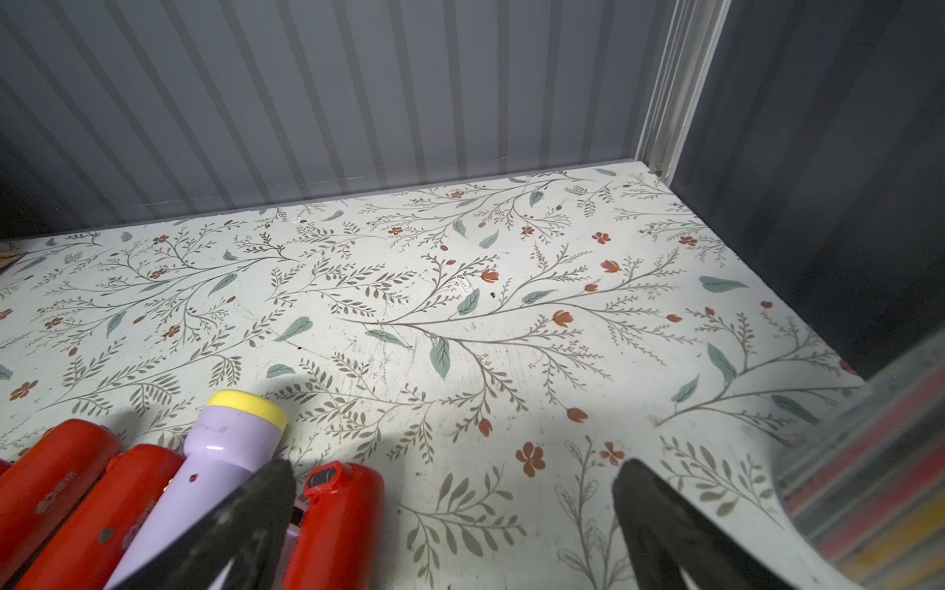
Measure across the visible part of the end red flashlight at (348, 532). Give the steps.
Real span ≈ 3.7 cm
Opposite edges: (302, 523), (378, 539)
Span in the image = √((378 - 302)² + (539 - 523)²) = 78 px
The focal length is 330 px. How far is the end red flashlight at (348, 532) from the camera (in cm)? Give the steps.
Distance from the camera = focal length × real span / span in the image = 330 × 3.7 / 78 = 15.7 cm
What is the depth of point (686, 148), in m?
0.391
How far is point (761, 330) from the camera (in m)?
0.235
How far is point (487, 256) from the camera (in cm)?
32.1
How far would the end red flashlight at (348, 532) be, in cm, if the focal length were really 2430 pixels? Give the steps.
Distance from the camera = focal length × real span / span in the image = 2430 × 3.7 / 78 = 115.3 cm
